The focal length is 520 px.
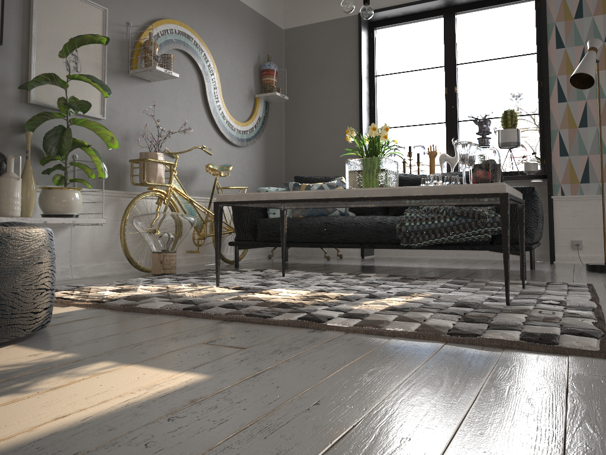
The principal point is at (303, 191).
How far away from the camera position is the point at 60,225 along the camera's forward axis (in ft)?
11.1

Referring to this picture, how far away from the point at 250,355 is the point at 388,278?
1.94 metres

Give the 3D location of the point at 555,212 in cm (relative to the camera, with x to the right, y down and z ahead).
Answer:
(225, 18, 467)

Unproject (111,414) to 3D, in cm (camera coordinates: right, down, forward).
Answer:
(-34, 40, 94)

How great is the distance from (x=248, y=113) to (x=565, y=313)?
13.3ft

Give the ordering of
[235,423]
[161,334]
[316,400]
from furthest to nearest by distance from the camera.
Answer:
[161,334]
[316,400]
[235,423]

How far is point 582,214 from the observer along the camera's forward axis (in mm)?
4568

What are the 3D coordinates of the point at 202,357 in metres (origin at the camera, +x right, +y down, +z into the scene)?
(-0.26, 0.43, 1.35)

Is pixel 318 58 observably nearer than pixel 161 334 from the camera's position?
No

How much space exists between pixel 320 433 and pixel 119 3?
12.4 ft

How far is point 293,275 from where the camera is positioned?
3.39 m

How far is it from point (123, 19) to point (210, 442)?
12.2ft

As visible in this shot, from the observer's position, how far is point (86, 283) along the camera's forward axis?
123 inches

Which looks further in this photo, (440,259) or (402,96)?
(402,96)

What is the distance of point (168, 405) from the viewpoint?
3.25 ft

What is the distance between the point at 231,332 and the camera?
1661 millimetres

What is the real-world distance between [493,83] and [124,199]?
34.6m

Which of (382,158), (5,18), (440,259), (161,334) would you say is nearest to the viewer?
(161,334)

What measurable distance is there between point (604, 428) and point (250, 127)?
4711mm

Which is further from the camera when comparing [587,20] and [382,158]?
[587,20]

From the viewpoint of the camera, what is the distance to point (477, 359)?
132 cm

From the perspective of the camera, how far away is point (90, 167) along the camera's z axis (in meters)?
3.60

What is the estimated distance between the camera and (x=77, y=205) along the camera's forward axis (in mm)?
3160
